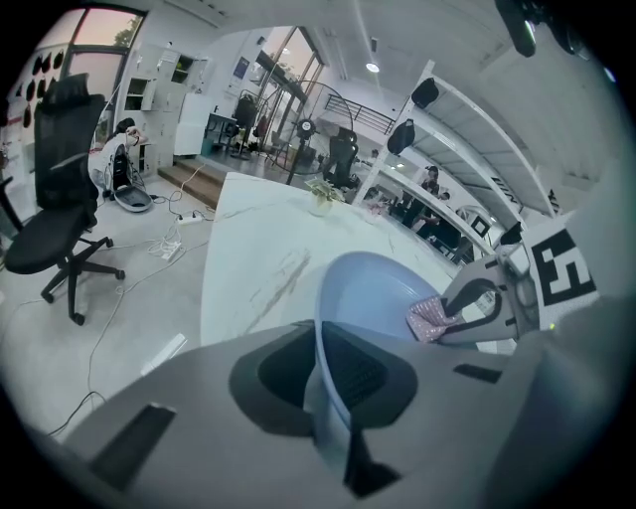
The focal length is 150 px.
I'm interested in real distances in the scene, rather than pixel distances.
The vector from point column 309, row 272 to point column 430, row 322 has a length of 16.0 cm.
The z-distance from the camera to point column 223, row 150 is 261.1 cm.
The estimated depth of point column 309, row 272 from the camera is 17.7 cm.
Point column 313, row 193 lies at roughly 30.7 cm from the camera.
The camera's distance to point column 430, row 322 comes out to 14.4 cm.
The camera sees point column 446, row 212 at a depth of 94.2 cm.
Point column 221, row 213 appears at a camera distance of 19.4 cm.
